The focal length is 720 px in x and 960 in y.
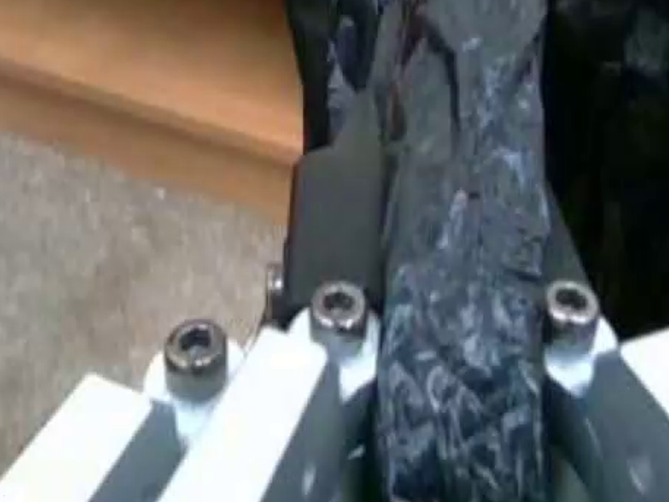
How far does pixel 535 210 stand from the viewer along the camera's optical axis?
10.3 centimetres

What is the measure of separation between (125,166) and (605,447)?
597mm

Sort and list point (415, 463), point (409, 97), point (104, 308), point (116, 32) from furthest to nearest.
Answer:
point (116, 32) > point (104, 308) > point (409, 97) > point (415, 463)

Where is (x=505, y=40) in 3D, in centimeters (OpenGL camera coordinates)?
(2.8, 2.6, -11.4)

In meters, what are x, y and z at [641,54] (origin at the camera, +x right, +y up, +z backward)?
(0.085, 0.041, -0.193)

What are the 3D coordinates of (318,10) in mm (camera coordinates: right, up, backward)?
(-4, 44, -172)

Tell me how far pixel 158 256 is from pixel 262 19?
0.233 m

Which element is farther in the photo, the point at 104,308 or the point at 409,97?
the point at 104,308

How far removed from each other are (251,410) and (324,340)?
0.064ft

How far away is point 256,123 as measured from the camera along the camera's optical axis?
617 mm

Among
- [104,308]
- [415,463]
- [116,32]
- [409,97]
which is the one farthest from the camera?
[116,32]

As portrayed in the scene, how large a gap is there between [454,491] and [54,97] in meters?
0.602

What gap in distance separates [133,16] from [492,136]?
24.75 inches

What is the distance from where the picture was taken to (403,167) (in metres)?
0.109

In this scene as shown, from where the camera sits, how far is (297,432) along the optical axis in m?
0.082

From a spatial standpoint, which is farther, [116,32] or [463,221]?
[116,32]

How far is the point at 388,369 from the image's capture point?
0.095 meters

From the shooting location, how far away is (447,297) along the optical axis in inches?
3.82

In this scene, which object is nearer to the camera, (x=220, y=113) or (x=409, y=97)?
(x=409, y=97)

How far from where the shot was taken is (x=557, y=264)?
10.4cm

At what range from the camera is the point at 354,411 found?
97mm

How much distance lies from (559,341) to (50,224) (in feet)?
1.824

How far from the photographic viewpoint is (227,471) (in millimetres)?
76
